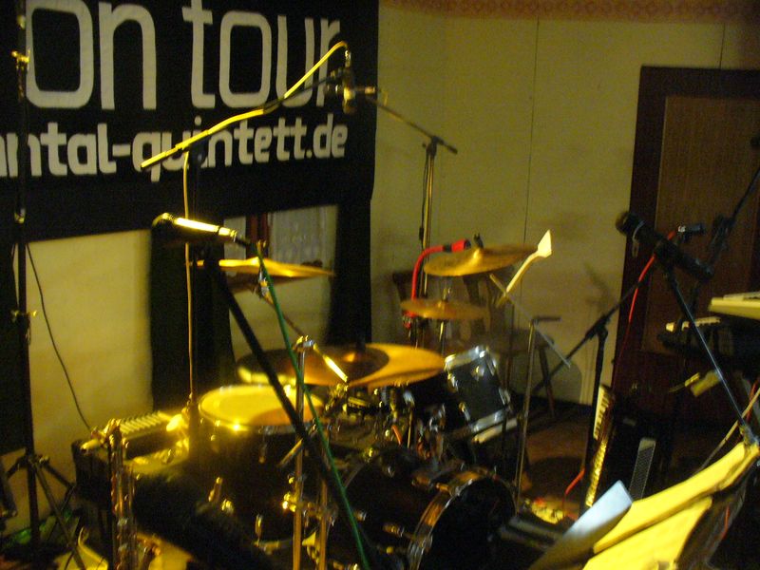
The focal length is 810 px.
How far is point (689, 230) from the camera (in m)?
2.980
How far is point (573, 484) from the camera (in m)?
3.210
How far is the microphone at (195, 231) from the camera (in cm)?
162.0
